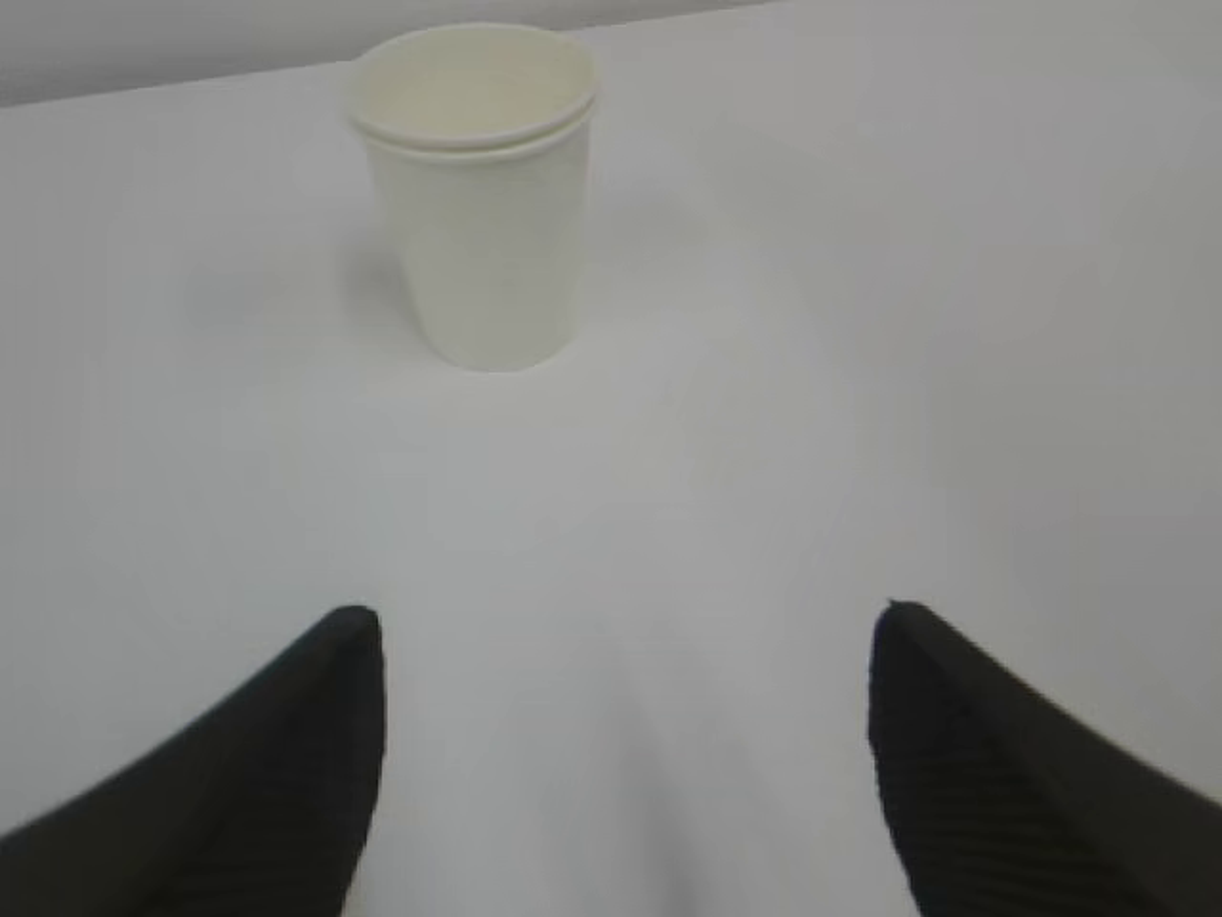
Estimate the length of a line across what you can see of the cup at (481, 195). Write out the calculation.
True size ≈ 6.1 cm
Edge pixels: (375, 185), (582, 205)
Apparent size = sqrt((582 - 375)^2 + (205 - 185)^2) = 208 px
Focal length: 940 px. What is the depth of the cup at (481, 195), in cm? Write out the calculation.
Distance = focal length * true size / apparent size = 940 * 6.1 / 208 = 27.6 cm
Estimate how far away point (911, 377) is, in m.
0.311
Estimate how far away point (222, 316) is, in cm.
33.2
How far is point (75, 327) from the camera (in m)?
0.325
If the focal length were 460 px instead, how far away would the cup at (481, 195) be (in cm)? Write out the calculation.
Distance = focal length * true size / apparent size = 460 * 6.1 / 208 = 13.5 cm
